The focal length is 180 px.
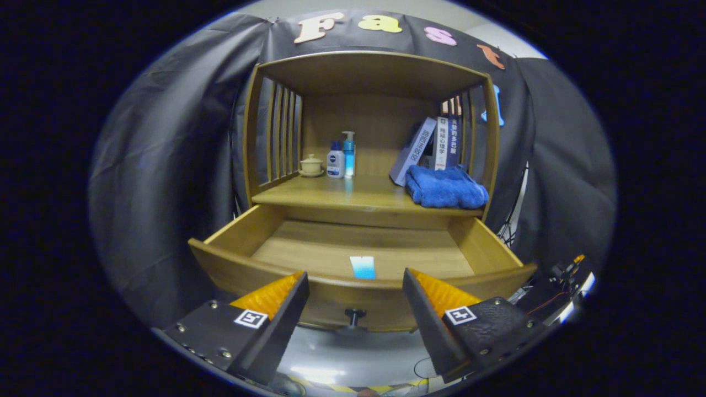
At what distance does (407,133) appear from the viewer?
0.615 meters

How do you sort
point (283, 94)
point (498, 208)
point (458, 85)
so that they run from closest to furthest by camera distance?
point (458, 85) → point (283, 94) → point (498, 208)

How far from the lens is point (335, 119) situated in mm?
612

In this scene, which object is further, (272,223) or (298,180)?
(298,180)

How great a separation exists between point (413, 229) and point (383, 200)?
0.604 ft

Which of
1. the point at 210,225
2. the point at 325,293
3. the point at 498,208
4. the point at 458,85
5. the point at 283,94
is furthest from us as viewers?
the point at 498,208

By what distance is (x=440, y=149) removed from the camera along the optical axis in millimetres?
467

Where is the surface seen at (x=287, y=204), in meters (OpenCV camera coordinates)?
(-0.146, -0.004, 0.361)

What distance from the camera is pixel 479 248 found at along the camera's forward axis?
31.0 cm

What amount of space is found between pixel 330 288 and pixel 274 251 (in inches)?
10.16

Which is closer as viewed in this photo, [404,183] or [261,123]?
[404,183]

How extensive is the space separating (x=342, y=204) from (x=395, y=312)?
24.5 centimetres

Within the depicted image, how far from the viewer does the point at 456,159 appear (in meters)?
0.462

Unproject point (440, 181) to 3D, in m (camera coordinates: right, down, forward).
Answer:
(0.177, -0.060, 0.351)

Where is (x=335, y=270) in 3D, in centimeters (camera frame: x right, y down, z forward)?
(-4.2, 14.2, 32.6)

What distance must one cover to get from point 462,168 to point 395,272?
35.5 centimetres

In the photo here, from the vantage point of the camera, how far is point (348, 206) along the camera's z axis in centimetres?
35.3

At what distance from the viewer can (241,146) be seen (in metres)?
0.635

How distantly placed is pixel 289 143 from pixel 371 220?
40.1cm

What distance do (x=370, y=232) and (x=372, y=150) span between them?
36.3 cm

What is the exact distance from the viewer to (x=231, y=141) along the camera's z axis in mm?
622

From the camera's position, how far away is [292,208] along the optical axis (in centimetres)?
50.1

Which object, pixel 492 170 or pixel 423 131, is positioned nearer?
pixel 492 170
